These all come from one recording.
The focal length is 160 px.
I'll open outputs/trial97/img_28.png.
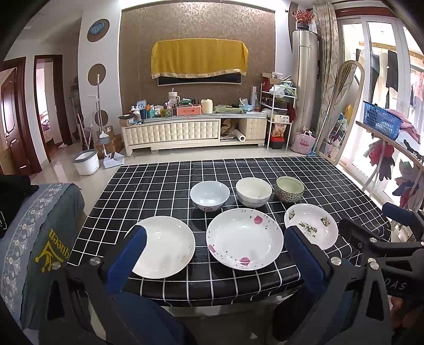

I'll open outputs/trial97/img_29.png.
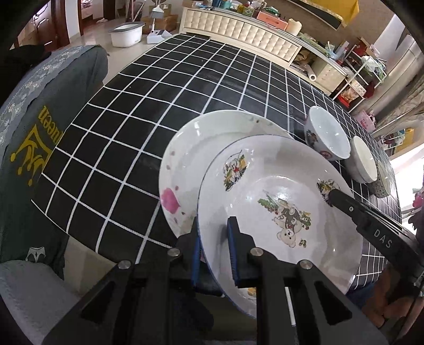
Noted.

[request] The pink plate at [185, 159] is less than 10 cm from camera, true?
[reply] no
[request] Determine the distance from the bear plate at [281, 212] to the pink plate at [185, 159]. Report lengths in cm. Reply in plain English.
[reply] Somewhere around 11.2 cm.
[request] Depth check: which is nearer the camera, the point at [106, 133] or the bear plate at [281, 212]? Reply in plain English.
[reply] That would be the bear plate at [281, 212].
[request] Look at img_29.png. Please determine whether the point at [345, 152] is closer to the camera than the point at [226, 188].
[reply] no
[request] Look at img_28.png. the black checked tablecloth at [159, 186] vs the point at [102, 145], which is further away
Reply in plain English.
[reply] It's the point at [102, 145].
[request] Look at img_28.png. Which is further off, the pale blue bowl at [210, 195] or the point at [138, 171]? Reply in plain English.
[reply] The point at [138, 171], by depth.
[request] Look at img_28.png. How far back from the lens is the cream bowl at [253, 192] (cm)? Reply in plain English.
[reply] I'd say 52.3 cm.
